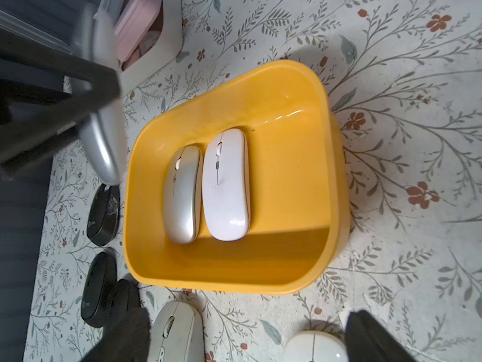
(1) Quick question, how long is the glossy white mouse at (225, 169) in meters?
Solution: 0.109 m
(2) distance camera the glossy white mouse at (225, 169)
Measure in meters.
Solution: 0.287 m
